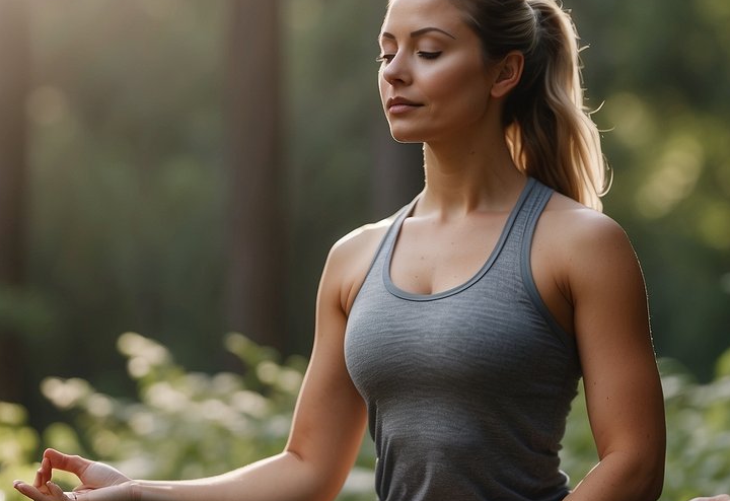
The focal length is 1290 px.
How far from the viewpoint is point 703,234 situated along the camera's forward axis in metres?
19.0

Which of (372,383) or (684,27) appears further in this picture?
(684,27)

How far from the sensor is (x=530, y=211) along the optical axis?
8.94 feet

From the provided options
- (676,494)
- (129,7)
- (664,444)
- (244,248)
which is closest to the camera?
(664,444)

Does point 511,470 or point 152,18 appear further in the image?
point 152,18

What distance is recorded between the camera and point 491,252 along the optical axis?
8.83 ft

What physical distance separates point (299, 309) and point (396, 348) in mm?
13764

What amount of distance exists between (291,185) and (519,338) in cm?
1329

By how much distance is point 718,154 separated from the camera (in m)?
18.7

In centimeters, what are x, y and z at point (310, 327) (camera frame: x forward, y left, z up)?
(1687, 71, -100)

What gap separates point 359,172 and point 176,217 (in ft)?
8.32

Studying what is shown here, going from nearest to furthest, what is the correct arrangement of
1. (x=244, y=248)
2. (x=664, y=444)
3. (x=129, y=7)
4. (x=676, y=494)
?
(x=664, y=444) → (x=676, y=494) → (x=244, y=248) → (x=129, y=7)

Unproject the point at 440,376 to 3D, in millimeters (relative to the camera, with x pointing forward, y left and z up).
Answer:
(2604, -152, -255)

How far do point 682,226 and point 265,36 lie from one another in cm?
1142

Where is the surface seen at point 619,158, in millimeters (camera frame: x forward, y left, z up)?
(17902, -3524, 1271)

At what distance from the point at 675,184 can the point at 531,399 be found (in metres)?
19.2

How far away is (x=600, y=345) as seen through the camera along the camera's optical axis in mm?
2510

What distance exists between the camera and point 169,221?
54.3 ft

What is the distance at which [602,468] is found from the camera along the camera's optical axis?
2.44 m

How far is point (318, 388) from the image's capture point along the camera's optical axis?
9.61 ft

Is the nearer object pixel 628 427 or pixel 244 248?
pixel 628 427

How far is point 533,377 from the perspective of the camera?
8.55ft

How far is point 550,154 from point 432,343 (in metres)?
0.55
